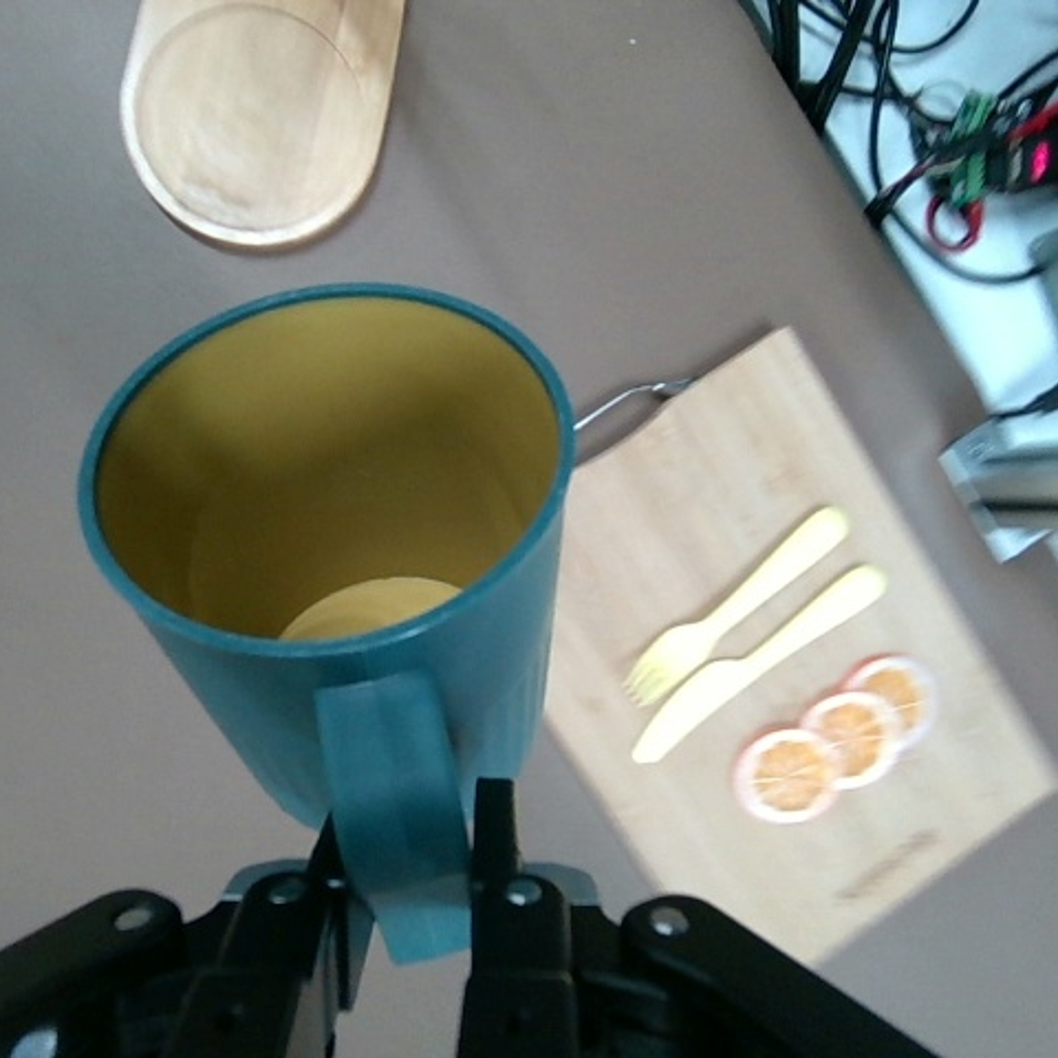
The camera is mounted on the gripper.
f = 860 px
Q: Does the cutting board near (684,505) lie farther from the camera than the cup, or closer to it?
A: farther
Q: Taking the cup as the reference point, is the cutting board near (684,505) to the right or to the left in the picture?
A: right
Q: Does the cutting board near (684,505) measure narrower than 60 cm? (yes/no)
A: yes
